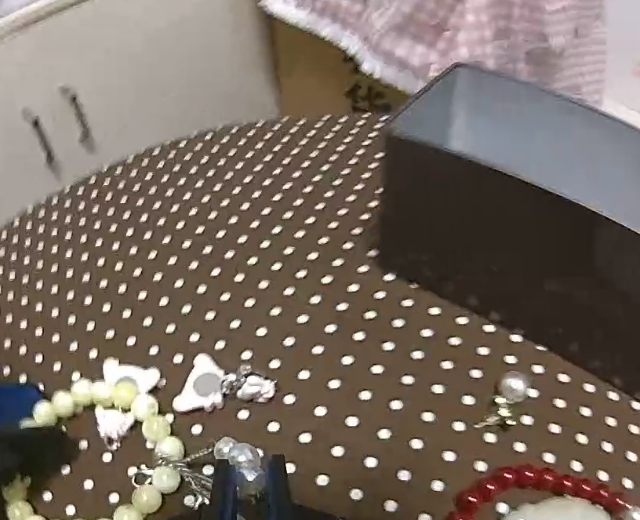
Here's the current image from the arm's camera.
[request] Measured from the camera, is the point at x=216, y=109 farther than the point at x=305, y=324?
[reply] Yep
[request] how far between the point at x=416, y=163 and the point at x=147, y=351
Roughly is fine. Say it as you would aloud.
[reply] One hundred twenty-six millimetres
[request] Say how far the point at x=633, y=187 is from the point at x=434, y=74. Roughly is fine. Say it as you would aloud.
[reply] Five hundred eighty-two millimetres
